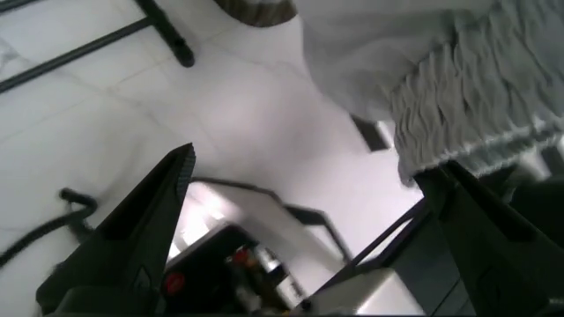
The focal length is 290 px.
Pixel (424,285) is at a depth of 26.1 cm.
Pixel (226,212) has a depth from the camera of 49.2 cm.
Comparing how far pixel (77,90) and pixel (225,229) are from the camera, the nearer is pixel (225,229).
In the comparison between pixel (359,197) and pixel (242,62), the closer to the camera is pixel (242,62).
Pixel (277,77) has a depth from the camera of 83.1 cm.
